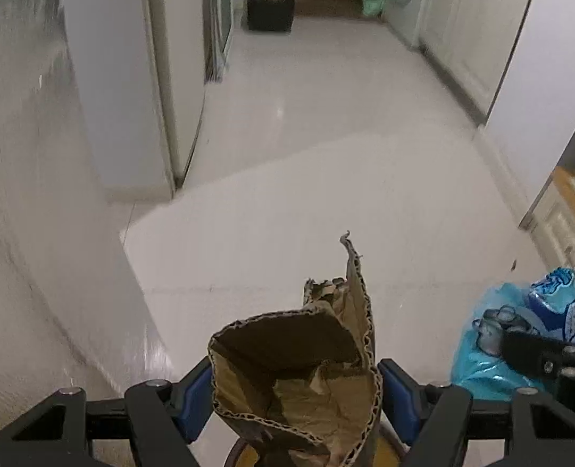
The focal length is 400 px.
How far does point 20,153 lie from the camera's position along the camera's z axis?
0.190 metres

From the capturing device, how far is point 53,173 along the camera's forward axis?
0.237 meters

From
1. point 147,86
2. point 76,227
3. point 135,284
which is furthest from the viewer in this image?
point 147,86

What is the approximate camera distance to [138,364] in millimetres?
419

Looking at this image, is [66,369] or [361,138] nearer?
[66,369]

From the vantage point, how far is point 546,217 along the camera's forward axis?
100.0 centimetres

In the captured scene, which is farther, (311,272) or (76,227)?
(311,272)

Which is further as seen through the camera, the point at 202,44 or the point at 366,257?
the point at 202,44

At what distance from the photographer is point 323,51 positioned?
1887mm

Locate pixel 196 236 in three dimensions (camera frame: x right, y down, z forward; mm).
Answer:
(-237, 7, 1016)

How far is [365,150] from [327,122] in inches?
7.91

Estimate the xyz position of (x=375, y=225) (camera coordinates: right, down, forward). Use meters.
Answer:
(0.242, -0.024, 1.077)

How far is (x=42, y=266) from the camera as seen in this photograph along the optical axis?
0.716 ft

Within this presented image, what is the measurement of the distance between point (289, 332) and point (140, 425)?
0.239ft

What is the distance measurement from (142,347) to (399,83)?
166.1 centimetres

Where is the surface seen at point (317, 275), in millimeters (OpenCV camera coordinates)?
(72, 101, 954)

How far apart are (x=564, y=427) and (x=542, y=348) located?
90 millimetres

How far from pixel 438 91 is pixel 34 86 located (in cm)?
182.5

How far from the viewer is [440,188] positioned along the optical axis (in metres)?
1.211

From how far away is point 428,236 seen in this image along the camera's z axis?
3.488 ft

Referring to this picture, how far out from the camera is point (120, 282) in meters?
0.394

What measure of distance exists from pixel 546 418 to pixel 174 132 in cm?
104.4

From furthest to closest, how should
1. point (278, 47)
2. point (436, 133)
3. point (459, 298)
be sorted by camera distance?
point (278, 47) → point (436, 133) → point (459, 298)
